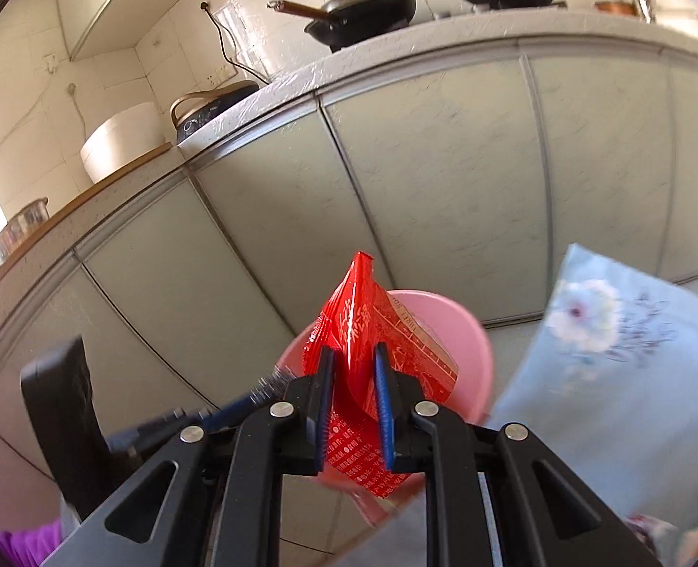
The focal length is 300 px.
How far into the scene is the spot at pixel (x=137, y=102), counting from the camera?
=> 94.1 centimeters from the camera.
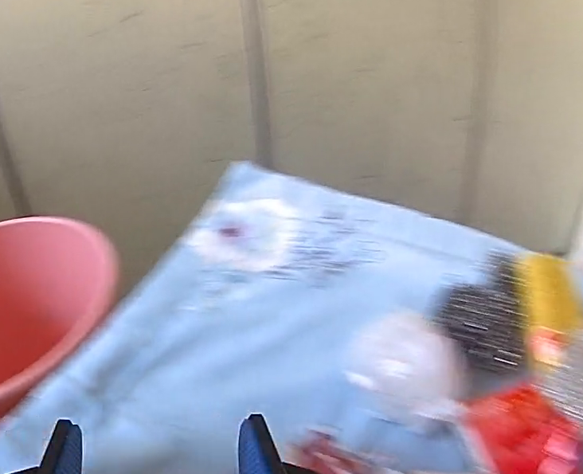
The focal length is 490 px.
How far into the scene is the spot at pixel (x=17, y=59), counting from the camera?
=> 57.5 centimeters from the camera.
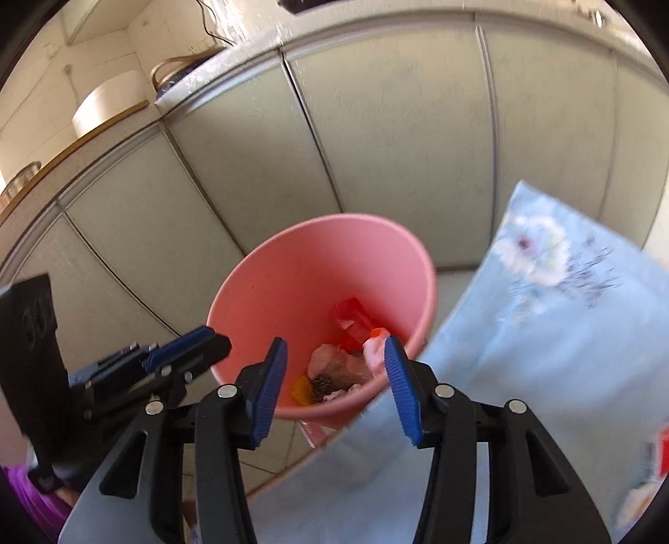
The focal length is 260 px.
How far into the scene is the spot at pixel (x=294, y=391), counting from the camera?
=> 33.5 centimeters from the camera.
